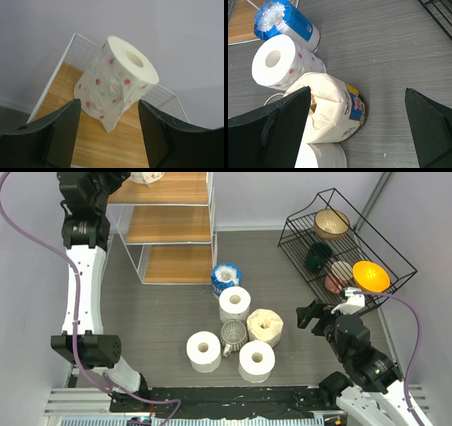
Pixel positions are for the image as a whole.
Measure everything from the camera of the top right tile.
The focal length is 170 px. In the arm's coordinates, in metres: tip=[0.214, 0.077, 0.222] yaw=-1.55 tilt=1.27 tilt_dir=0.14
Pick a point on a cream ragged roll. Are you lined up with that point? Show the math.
Cream ragged roll: at (334, 113)
Going straight down, the gripper lands at: (397, 118)
Error right in the picture: about -0.073 m
Error up in the picture: about -0.003 m
Picture right, in the arm's axes = (cos(yaw), sin(yaw)) = (cos(-1.55), sin(-1.55)) = (0.021, -1.000)
Picture up, in the arm's axes = (-sin(yaw), cos(yaw)) = (1.000, 0.021)
Move = error right * picture right + error up * picture up = -0.073 * (0.021, -1.000) + (-0.003) * (1.000, 0.021) = (-0.005, 0.073) m
Goal = tip + move = (0.214, 0.077) + (-0.005, 0.073) = (0.209, 0.150) m
Distance to move = sqrt((-0.005)^2 + 0.073^2) = 0.073 m
Lined up (within 0.02 m)? 0.073 >= 0.02, so no
